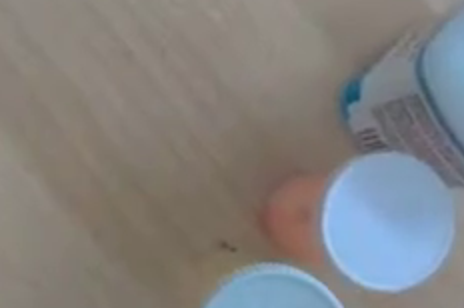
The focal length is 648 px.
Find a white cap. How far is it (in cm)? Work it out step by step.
Pixel: (387, 221)
Opposite edges: (387, 153), (387, 290)
Apparent span = 290 − 153 = 137 px
Physical span ≈ 2.5 cm
Depth = focal length × physical span ÷ apparent span = 648 × 2.5 ÷ 137 = 11.8 cm
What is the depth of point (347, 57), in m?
0.179
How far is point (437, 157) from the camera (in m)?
0.139
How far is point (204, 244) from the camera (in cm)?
17.8
